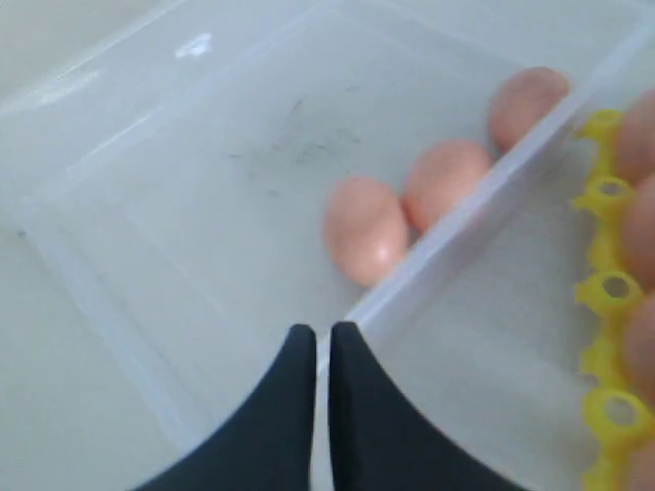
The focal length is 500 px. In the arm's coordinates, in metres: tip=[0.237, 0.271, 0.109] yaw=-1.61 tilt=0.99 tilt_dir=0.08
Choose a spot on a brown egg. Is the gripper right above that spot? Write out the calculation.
Brown egg: pixel (528, 96)
Going straight down, the gripper lands at: (367, 458)
Offset right in the picture ≈ 0.096 m
Offset up in the picture ≈ 0.166 m
Picture right, in the arm's axes = (cos(yaw), sin(yaw)) = (cos(-1.61), sin(-1.61)) = (-0.039, -0.999)
Picture up, in the arm's axes = (-sin(yaw), cos(yaw)) = (0.999, -0.039)
Move = offset right · picture right + offset up · picture up = 0.096 · (-0.039, -0.999) + 0.166 · (0.999, -0.039) = (0.162, -0.102) m
New position = tip + move = (0.237, 0.271) + (0.162, -0.102) = (0.399, 0.169) m
Length of the move = √(0.162² + (-0.102)²) = 0.191 m
Lined up (within 0.02 m)? 0.191 ≥ 0.02, so no
